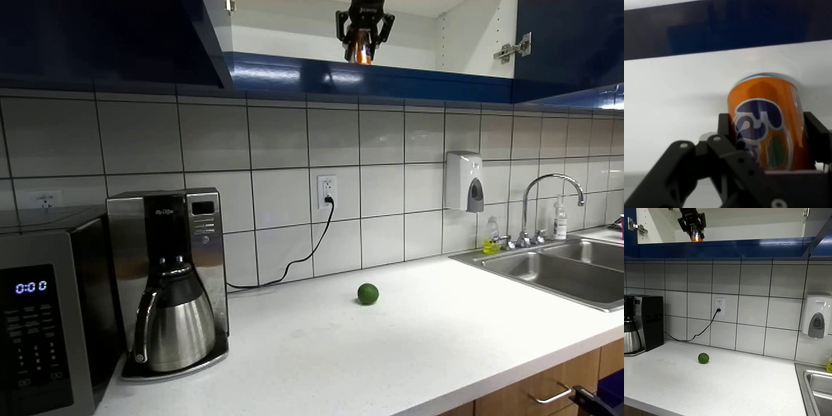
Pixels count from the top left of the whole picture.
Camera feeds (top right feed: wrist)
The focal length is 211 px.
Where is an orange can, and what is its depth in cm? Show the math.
Position in the image: (763, 89)
Edge pixels: (735, 132), (803, 117)
Size in the image = √((803 − 735)² + (132 − 117)²) = 70 px
True size ≈ 4.8 cm
Depth = focal length × true size / size in the image = 211 × 4.8 / 70 = 14.5 cm
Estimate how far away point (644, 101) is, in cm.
19.3
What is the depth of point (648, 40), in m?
0.166
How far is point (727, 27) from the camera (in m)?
0.161
